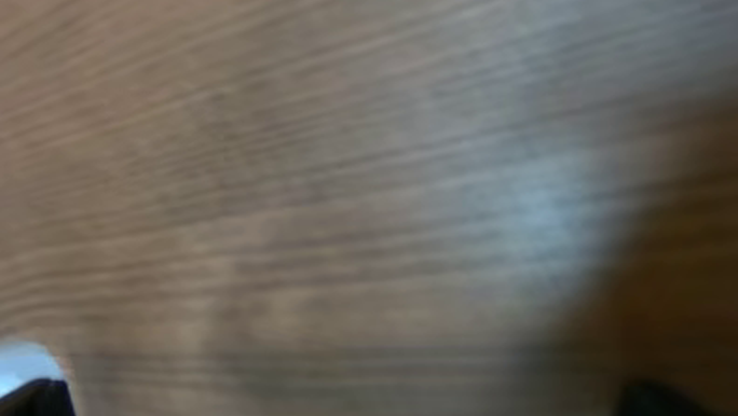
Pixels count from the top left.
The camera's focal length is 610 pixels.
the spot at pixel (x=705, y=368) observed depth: 98 millimetres
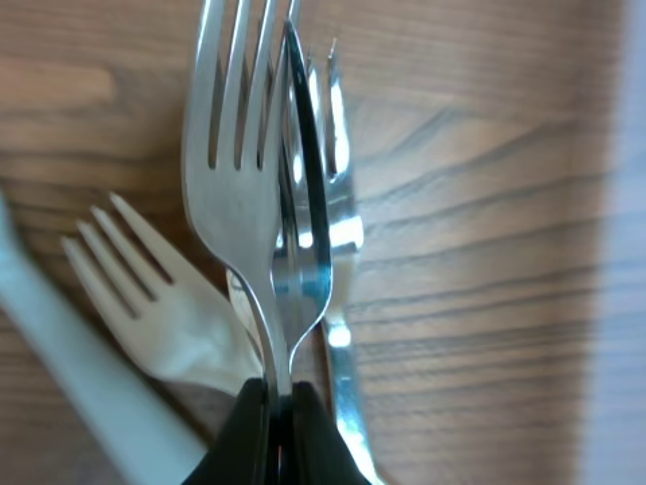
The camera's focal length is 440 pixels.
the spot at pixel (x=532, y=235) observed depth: 145 millimetres
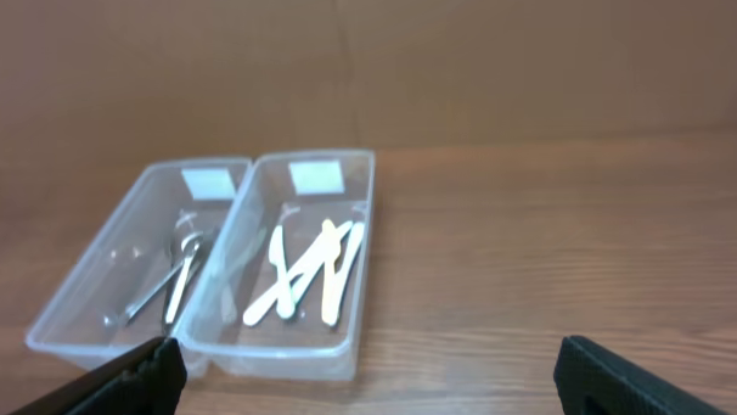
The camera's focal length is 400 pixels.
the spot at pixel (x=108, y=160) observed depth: 828 millimetres
